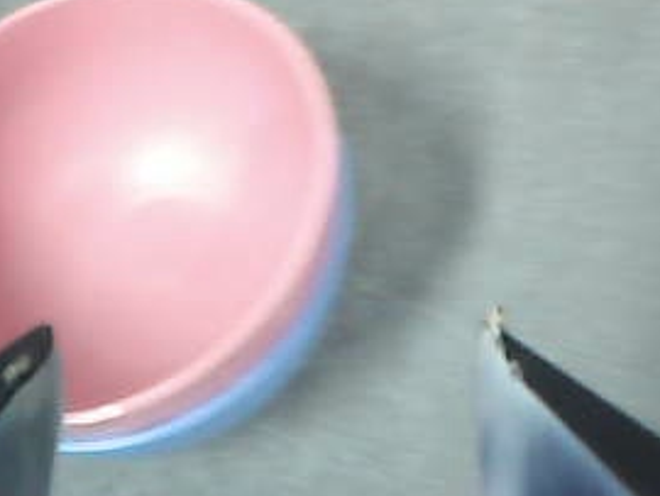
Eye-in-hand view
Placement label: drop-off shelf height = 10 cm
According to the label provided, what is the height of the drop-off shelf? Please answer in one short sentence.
The drop-off shelf height is 10 cm.

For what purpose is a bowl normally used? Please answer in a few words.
Holding or serving food.

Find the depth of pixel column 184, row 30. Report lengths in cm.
36.5 centimeters

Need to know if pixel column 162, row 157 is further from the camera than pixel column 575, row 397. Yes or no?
yes

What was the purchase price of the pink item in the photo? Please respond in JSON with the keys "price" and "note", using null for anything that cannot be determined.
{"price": null, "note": "The purchase price cannot be determined from the photo."}

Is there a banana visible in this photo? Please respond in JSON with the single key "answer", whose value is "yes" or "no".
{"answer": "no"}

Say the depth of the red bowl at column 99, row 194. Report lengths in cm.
39.5 centimeters

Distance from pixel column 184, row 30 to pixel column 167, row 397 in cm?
13.1 centimeters

